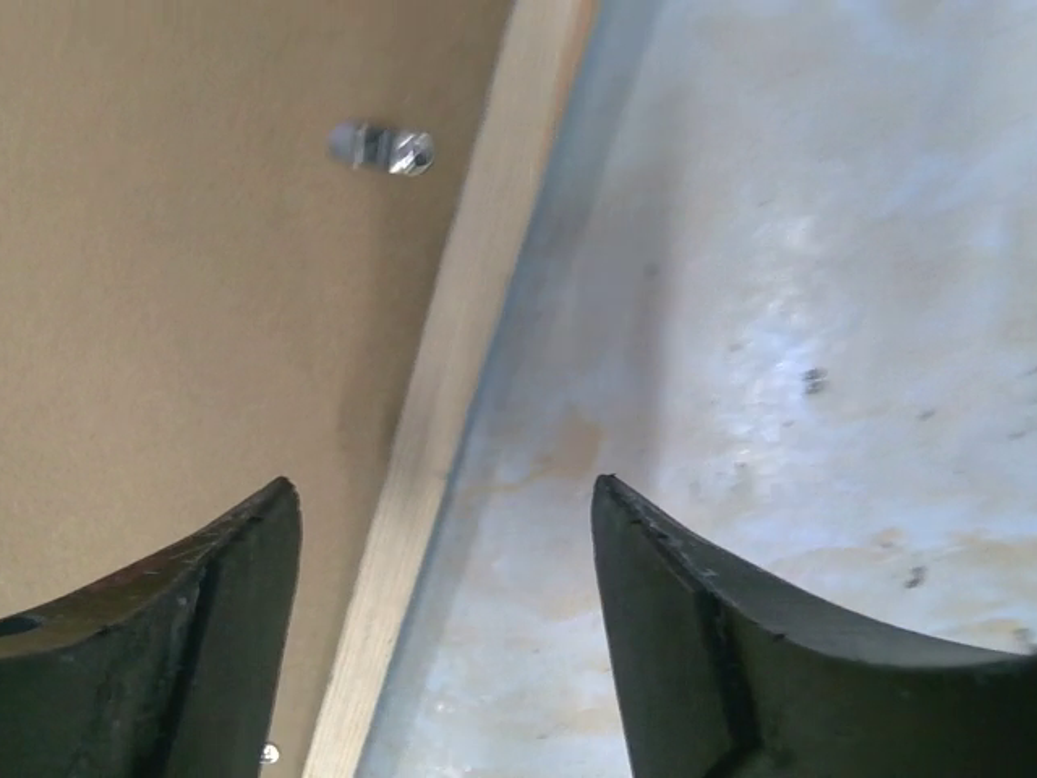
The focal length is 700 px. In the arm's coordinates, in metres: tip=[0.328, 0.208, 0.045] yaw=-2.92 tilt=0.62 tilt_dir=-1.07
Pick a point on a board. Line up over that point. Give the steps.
Board: pixel (72, 292)
Where the gripper would land: (470, 444)
Error right in the image ≈ -0.105 m
Error up in the image ≈ 0.035 m
Image right, in the arm's axes = (cos(yaw), sin(yaw)) = (cos(-2.92), sin(-2.92)) = (-0.976, -0.220)
Image up, in the arm's axes = (-sin(yaw), cos(yaw)) = (0.220, -0.976)
Move = error right * image right + error up * image up = -0.105 * (-0.976, -0.220) + 0.035 * (0.220, -0.976) = (0.110, -0.011) m
New position = tip + move = (0.328, 0.208) + (0.110, -0.011) = (0.438, 0.197) m
Distance to move = sqrt(0.110^2 + (-0.011)^2) = 0.111 m
Already lined up (within 0.02 m)? 0.111 >= 0.02, so no
